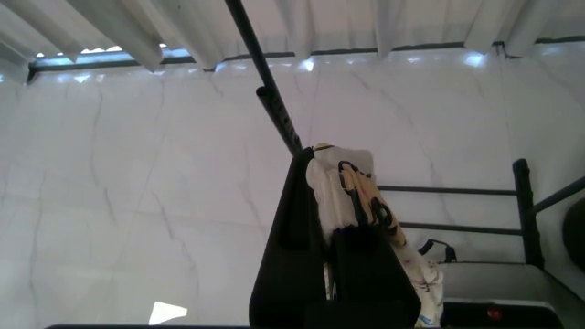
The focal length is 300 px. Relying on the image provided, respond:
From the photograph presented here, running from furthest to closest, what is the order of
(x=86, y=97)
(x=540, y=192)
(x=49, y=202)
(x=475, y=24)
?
(x=86, y=97) → (x=49, y=202) → (x=475, y=24) → (x=540, y=192)

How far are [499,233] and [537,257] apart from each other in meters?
0.12

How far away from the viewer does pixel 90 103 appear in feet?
5.93

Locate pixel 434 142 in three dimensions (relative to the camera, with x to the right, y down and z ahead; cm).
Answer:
(59.1, -9.9, 121.7)

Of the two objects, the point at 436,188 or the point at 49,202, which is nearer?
the point at 436,188

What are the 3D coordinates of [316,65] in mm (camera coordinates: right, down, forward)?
(135, -518, 1524)

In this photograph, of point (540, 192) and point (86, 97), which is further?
point (86, 97)

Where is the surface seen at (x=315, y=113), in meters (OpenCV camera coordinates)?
(0.120, -0.249, 1.413)

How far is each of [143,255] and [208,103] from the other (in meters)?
0.81

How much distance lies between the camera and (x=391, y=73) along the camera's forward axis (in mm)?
1396

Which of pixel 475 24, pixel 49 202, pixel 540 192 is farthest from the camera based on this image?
pixel 49 202

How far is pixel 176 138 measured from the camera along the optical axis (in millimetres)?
1547

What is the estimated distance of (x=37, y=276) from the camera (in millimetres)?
1406

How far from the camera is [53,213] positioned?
1539 millimetres

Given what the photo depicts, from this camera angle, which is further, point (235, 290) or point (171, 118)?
point (171, 118)

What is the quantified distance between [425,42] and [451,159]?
22.97 inches

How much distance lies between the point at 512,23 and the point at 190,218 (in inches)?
61.96

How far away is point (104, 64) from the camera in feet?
6.24

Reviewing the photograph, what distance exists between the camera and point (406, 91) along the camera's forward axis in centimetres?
134.0

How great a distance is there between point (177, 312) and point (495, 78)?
5.399 feet

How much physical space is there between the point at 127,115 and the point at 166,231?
77.9cm

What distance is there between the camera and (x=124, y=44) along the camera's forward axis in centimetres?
159.6

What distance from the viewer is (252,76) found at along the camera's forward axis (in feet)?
5.18
